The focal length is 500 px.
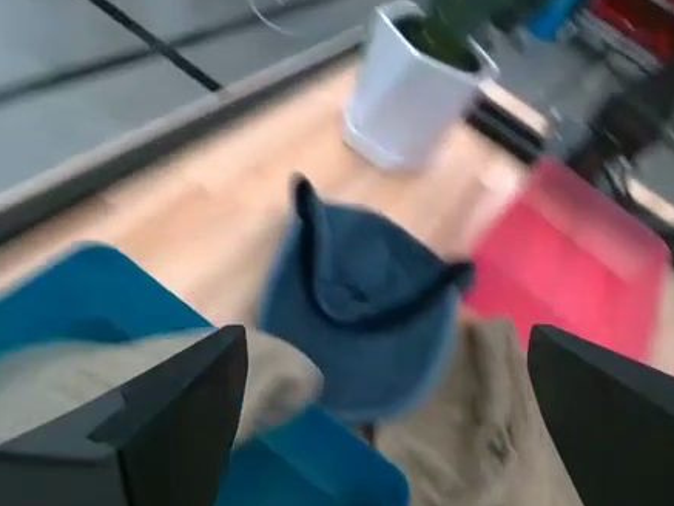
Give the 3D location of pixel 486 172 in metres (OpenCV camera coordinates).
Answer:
(0.205, -0.111, 0.682)

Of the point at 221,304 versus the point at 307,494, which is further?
the point at 221,304

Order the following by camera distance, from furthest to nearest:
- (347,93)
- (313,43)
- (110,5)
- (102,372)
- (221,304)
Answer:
(313,43) > (110,5) > (347,93) > (221,304) > (102,372)

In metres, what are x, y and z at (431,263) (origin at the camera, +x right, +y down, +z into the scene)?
(0.092, 0.010, 0.486)

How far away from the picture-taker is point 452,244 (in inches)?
21.93

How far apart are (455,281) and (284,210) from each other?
17.9cm

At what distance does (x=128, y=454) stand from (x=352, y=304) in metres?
0.38

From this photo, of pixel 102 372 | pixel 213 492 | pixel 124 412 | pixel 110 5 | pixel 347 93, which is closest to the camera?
pixel 124 412

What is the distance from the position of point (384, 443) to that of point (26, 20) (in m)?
2.18

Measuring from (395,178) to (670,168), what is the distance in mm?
3391

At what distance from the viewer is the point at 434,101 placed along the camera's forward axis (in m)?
0.52

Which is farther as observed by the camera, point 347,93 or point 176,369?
point 347,93

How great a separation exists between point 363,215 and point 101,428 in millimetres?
446

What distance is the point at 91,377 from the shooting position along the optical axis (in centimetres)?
25.7

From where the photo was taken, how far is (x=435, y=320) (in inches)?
16.16

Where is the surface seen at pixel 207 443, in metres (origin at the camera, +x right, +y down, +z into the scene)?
(-0.022, 0.032, 0.083)

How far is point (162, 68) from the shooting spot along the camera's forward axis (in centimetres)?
199.4

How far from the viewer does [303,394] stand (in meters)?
0.25

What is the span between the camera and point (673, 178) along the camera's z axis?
313.0 centimetres

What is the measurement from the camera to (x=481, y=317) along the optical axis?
0.49 m

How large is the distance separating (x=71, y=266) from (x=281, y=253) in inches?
5.76

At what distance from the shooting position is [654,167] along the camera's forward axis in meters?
3.13

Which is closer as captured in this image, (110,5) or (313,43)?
(110,5)
